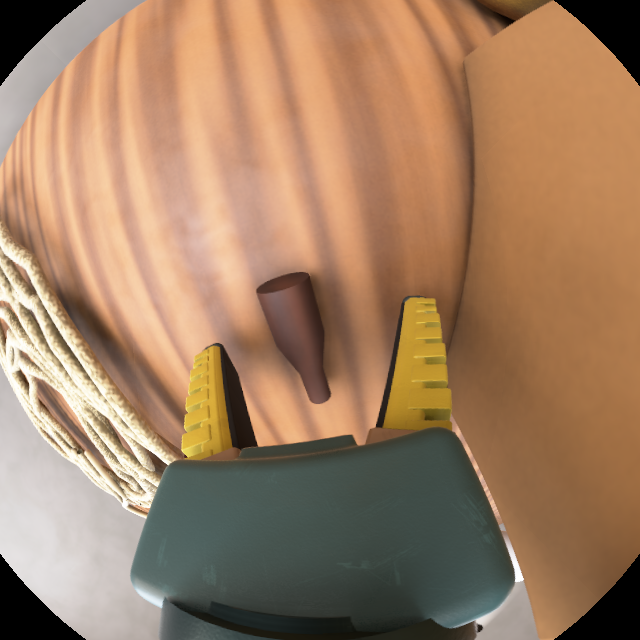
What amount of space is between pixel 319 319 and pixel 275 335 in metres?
0.026

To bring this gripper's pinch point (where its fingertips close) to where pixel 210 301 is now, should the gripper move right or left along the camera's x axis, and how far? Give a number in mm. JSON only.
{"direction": "left", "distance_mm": 68}

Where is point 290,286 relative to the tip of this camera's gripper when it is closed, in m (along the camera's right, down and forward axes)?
(-0.010, -0.029, -0.026)

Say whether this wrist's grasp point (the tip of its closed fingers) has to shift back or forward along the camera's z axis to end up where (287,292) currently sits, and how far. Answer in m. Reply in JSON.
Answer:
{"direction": "back", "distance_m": 0.027}

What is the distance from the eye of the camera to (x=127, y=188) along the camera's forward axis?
0.345 feet

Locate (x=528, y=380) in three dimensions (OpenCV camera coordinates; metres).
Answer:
(0.097, 0.028, 0.078)

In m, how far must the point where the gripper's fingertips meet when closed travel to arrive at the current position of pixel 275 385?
0.061

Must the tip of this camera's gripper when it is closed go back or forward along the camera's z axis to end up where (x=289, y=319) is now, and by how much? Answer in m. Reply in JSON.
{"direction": "back", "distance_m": 0.021}

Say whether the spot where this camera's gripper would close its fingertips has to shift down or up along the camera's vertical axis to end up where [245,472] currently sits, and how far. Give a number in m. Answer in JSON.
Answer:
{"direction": "down", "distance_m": 0.022}

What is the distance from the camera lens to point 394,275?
0.460 feet

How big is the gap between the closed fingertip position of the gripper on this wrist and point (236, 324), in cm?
5.4

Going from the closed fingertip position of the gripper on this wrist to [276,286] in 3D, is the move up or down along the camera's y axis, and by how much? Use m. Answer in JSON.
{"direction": "up", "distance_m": 0.030}

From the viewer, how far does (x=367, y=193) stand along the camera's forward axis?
118mm

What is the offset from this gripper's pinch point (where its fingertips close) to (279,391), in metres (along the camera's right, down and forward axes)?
(-0.028, 0.043, 0.040)

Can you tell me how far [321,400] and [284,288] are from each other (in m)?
0.082

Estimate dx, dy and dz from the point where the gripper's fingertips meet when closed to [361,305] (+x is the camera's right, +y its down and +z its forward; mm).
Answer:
(30, -22, 9)

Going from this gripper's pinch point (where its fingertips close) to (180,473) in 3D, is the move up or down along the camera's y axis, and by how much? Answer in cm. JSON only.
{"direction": "down", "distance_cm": 2.7}

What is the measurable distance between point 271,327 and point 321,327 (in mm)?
28

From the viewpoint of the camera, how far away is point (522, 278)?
0.083 metres

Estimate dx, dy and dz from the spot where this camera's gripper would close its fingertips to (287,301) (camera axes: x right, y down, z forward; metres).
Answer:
(-0.012, -0.022, -0.025)
